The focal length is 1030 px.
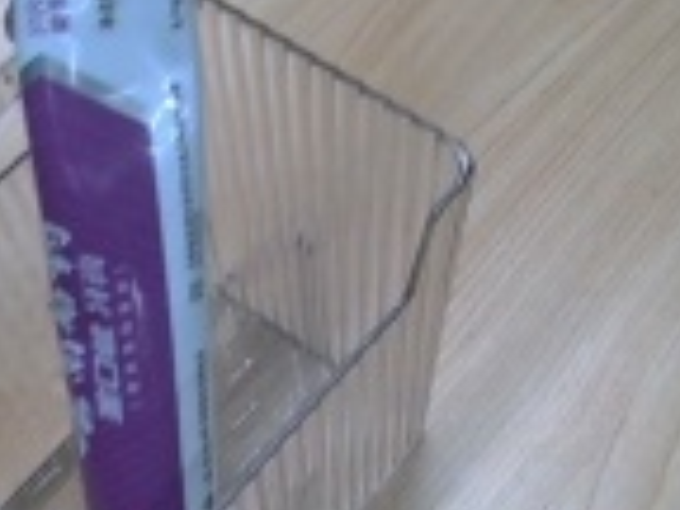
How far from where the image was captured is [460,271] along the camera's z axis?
31.2 cm

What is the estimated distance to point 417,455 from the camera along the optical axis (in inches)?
10.91

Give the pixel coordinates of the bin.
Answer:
(323,375)

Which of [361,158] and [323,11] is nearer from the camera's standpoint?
[361,158]

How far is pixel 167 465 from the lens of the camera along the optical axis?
220 millimetres

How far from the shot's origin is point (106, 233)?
0.206 m

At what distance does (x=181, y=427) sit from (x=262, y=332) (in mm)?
82

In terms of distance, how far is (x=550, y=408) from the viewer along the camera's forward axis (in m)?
0.285

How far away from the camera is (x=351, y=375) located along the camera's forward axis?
0.654 feet

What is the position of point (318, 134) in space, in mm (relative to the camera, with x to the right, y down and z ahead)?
(-5, -25, 223)

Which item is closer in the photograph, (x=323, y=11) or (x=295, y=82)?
(x=295, y=82)

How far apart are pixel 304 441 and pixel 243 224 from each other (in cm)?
9.2

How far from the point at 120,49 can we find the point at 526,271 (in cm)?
15.3

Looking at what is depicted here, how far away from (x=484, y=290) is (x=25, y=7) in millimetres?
160

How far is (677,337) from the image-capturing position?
11.65 inches

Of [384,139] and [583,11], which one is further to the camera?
[583,11]

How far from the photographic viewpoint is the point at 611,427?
0.921 ft

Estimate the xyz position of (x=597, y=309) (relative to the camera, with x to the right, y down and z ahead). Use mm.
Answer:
(69, 16, 302)
